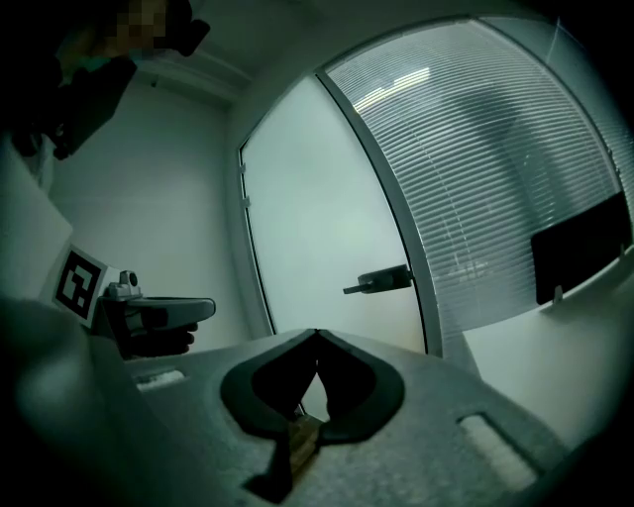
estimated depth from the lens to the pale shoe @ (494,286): not found
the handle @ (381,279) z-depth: 0.44 m
